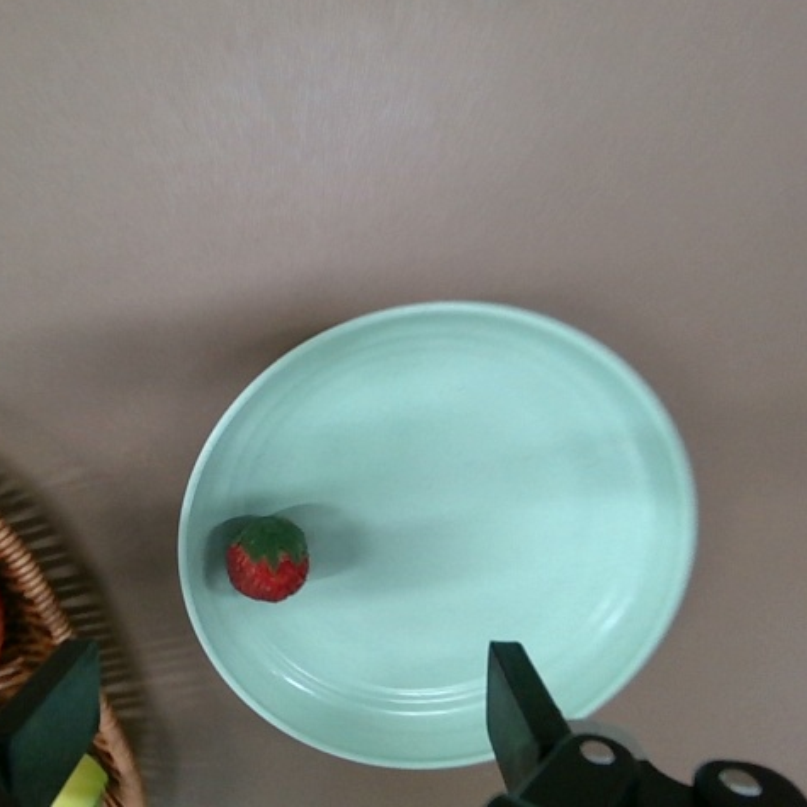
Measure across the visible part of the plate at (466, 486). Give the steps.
Real size ≈ 19.7 cm
Edges: (200, 639), (674, 426)
Size in the image = sqrt((674 - 200)^2 + (639 - 426)^2) = 520 px
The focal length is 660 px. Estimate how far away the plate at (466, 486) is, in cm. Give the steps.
Distance = focal length * real size / size in the image = 660 * 19.7 / 520 = 25.0 cm
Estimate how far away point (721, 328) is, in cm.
25.9
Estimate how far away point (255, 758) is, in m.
0.307
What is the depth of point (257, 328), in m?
0.253
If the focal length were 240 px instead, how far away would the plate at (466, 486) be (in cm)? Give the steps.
Distance = focal length * real size / size in the image = 240 * 19.7 / 520 = 9.1 cm
